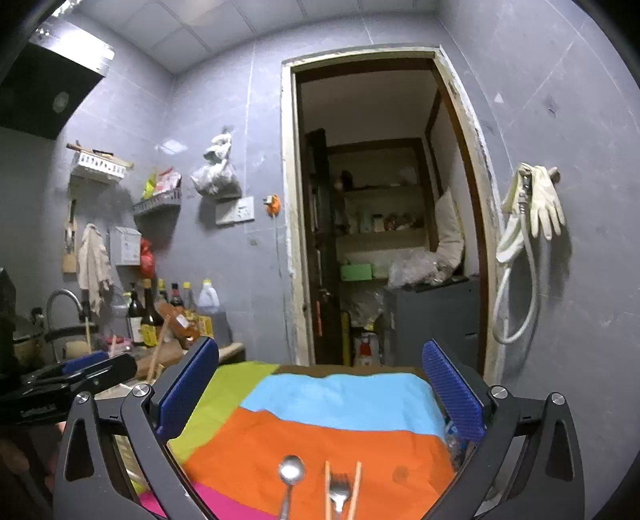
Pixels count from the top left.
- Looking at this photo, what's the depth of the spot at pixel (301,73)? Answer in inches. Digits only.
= 35.4
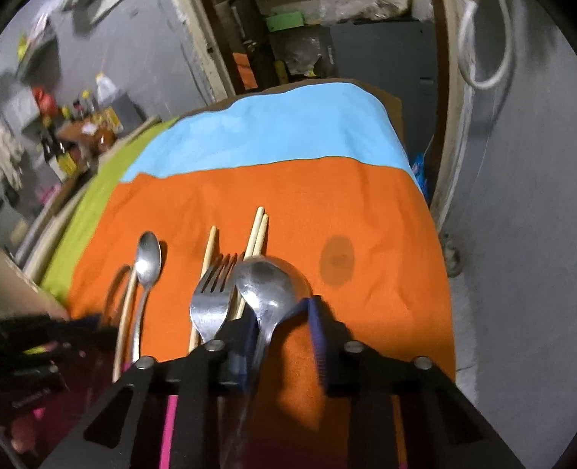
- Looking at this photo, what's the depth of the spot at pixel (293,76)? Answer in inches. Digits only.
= 58.2
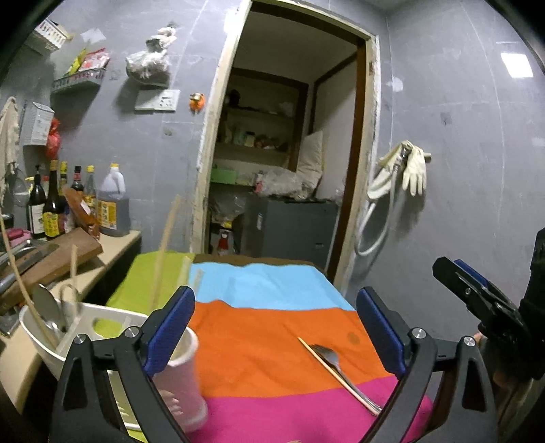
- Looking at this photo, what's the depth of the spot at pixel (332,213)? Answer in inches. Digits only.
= 53.3
